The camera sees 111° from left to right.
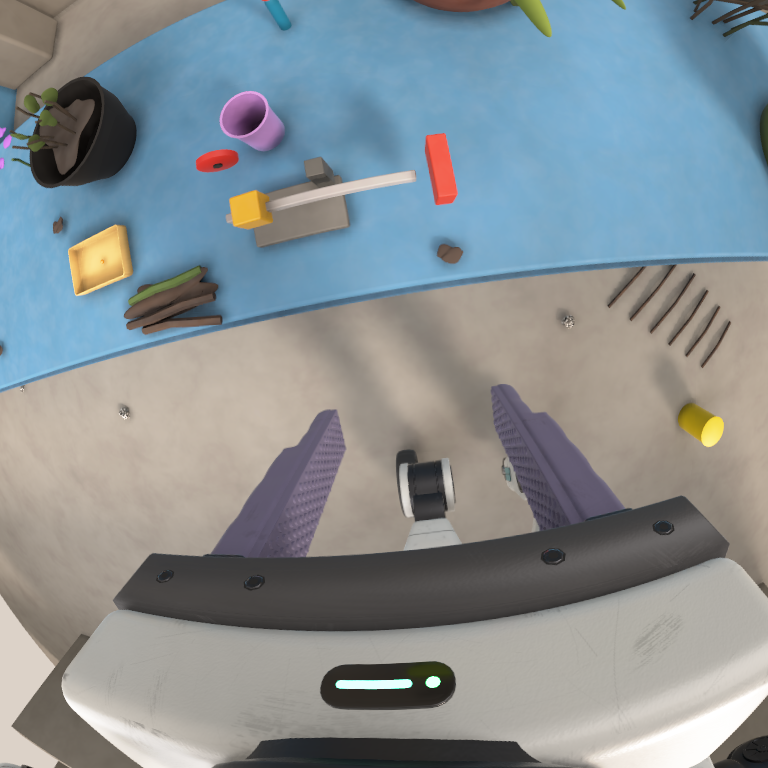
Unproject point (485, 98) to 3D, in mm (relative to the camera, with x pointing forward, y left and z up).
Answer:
(600, -192, 540)

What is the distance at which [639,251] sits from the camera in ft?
2.145

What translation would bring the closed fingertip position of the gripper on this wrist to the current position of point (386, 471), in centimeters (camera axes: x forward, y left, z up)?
(108.6, 0.9, -27.1)

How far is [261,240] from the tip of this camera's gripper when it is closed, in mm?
609

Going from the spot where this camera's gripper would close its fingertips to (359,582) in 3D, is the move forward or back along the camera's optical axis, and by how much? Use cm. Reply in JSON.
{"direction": "back", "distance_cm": 13.9}

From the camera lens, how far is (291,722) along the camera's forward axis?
39mm

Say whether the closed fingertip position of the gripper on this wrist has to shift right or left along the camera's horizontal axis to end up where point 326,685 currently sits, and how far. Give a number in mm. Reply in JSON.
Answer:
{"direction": "left", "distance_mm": 25}

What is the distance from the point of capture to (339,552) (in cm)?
140.7

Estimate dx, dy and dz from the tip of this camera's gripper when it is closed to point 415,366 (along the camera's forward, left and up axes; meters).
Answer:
(0.980, -0.077, 0.071)

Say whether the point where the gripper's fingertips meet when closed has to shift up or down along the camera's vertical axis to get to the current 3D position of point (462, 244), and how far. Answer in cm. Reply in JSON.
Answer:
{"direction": "up", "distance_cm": 27.3}

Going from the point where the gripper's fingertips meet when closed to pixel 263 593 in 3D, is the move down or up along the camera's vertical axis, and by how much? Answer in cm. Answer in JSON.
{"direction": "down", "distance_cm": 2.2}

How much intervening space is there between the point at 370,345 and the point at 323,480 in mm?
1027

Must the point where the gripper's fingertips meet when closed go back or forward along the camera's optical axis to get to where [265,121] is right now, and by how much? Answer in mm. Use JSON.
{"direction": "forward", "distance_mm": 337}

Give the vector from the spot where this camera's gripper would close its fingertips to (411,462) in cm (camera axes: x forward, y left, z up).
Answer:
(90.7, -6.1, -20.5)

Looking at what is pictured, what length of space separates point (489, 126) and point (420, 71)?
0.570 ft

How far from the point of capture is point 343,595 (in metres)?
0.065

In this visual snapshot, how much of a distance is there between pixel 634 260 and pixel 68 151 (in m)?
1.178

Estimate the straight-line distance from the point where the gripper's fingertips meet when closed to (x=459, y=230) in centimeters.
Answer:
57.2

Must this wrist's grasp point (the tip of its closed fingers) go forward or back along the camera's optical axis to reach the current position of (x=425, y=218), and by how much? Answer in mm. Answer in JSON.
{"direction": "forward", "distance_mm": 471}

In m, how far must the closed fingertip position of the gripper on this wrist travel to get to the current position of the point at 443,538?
0.580
